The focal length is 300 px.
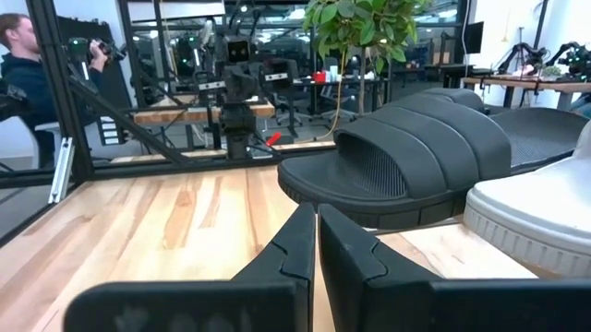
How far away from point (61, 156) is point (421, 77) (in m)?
4.578

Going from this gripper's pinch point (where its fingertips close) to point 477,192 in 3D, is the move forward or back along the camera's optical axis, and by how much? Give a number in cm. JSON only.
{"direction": "forward", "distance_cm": 5.9}

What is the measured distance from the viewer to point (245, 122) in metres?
0.722

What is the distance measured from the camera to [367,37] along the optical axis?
513mm

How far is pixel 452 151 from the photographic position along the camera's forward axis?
18.8 cm

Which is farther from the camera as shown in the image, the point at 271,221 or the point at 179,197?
the point at 179,197

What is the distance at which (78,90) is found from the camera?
65.1 centimetres

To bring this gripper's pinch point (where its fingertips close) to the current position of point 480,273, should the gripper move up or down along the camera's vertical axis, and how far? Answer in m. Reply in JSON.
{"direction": "down", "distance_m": 0.117}

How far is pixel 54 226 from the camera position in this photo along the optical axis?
502 mm

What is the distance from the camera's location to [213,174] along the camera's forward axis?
72.2cm

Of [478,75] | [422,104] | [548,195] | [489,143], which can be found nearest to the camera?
[548,195]

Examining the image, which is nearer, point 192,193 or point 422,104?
point 422,104

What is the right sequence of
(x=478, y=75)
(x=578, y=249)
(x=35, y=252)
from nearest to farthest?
(x=578, y=249) → (x=35, y=252) → (x=478, y=75)

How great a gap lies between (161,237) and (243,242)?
0.131 m

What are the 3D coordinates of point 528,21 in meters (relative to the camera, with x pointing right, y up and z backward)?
(2.966, 1.793, -3.757)

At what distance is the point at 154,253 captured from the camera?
42.4 cm

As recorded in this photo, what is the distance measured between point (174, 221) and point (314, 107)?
4163 millimetres

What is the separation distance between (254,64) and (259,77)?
32 mm

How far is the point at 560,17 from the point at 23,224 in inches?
201.35

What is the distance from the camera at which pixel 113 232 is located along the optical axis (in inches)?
18.82

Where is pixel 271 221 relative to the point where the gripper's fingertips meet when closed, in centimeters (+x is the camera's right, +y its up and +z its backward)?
(-4.8, -7.8, -39.2)

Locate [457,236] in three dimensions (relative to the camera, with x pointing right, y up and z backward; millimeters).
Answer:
(245, -109, -446)

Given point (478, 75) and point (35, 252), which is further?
point (478, 75)

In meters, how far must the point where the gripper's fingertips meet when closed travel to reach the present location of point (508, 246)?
0.106

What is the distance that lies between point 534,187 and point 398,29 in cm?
44.5

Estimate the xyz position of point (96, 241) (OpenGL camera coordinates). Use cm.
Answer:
(-30.1, -11.9, -45.6)

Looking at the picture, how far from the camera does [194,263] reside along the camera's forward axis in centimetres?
40.2
